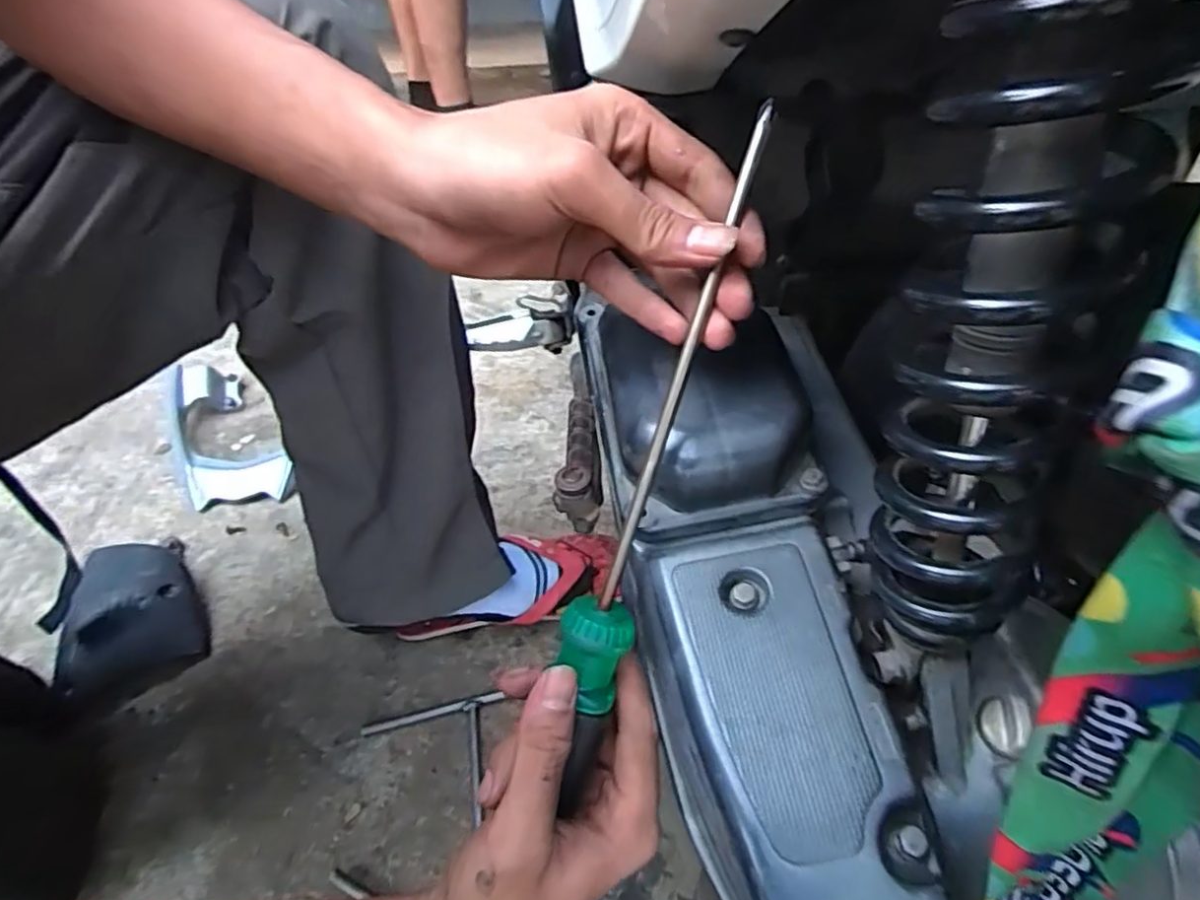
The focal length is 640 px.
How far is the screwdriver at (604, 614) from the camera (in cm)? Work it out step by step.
Edges: (762, 105), (568, 818)
Actual size parallel to the image plane ≈ 29.2 cm
Size in the image = √((762 - 568)² + (818 - 105)²) = 739 px
Depth = focal length × actual size / size in the image = 640 × 29.2 / 739 = 25.3 cm
